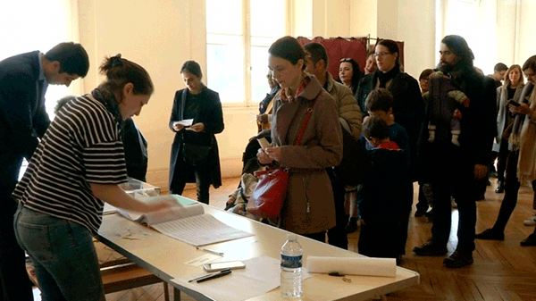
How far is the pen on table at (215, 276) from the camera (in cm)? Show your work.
Edges: (195, 281), (231, 270)
Actual size across the view ≈ 11.3 cm
Apparent size = √((231 − 195)² + (281 − 270)²) = 38 px
Focal length ≈ 540 px
Depth = focal length × actual size ÷ apparent size = 540 × 11.3 ÷ 38 = 160.6 cm
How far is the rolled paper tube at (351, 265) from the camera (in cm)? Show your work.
Edges: (306, 264), (396, 268)
Actual size across the view ≈ 27.2 cm
Apparent size = √((396 − 306)² + (268 − 264)²) = 90 px
Depth = focal length × actual size ÷ apparent size = 540 × 27.2 ÷ 90 = 163.2 cm
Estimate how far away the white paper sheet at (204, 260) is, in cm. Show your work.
Edges: (186, 264), (220, 256)
Actual size across the view ≈ 11.5 cm
Apparent size = √((220 − 186)² + (264 − 256)²) = 35 px
Depth = focal length × actual size ÷ apparent size = 540 × 11.5 ÷ 35 = 177.4 cm
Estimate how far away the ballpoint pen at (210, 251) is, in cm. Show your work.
Edges: (196, 247), (223, 255)
Actual size across the view ≈ 9.9 cm
Apparent size = √((223 − 196)² + (255 − 247)²) = 28 px
Depth = focal length × actual size ÷ apparent size = 540 × 9.9 ÷ 28 = 190.9 cm
